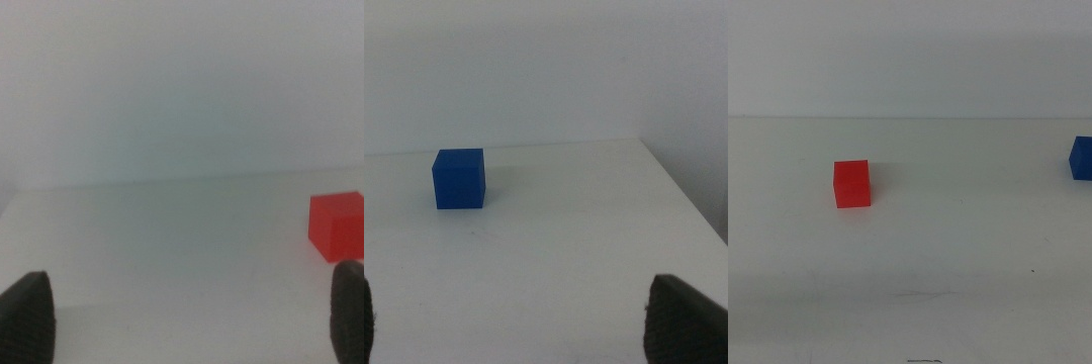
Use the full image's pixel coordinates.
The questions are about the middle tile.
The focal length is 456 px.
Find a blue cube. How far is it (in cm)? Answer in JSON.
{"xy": [459, 177], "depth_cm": 47.4}
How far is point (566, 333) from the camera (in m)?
0.321
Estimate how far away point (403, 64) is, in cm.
60.8
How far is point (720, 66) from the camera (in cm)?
60.6
